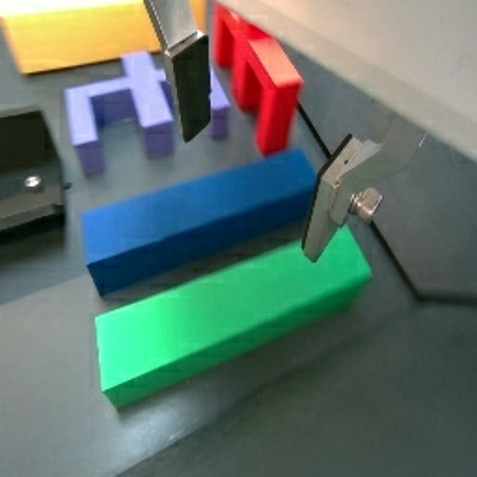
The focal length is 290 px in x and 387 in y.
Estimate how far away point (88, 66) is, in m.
0.366
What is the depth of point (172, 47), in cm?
13.5
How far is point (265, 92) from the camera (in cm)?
29.1
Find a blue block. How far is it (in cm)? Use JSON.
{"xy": [127, 243], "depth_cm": 21.5}
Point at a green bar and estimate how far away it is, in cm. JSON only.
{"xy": [148, 347], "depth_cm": 18.4}
